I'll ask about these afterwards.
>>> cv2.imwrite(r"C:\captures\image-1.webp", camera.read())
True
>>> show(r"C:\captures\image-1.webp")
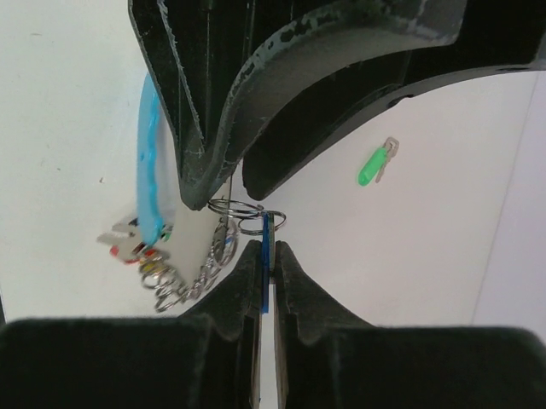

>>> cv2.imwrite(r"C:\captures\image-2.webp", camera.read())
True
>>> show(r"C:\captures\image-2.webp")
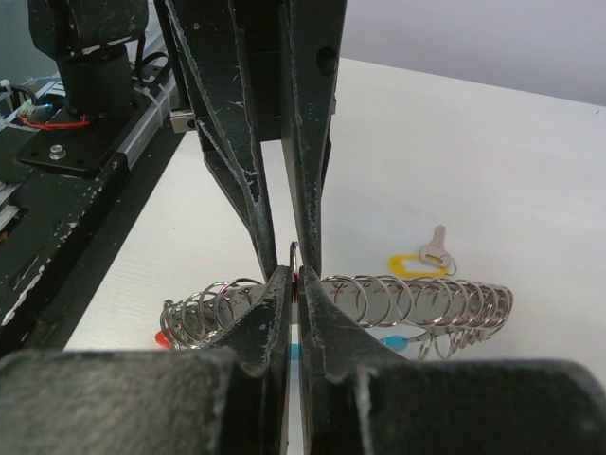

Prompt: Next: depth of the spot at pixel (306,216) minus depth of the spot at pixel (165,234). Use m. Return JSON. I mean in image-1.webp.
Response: {"estimate_m": 0.082}

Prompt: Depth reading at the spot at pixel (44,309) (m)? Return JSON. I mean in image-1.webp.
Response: {"estimate_m": 0.261}

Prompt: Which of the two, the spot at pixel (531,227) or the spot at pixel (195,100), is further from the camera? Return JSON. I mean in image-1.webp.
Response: {"estimate": "spot at pixel (531,227)"}

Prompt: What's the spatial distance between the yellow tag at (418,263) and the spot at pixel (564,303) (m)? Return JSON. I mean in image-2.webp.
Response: {"estimate_m": 0.121}

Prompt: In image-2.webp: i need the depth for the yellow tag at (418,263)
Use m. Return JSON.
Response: {"estimate_m": 0.333}

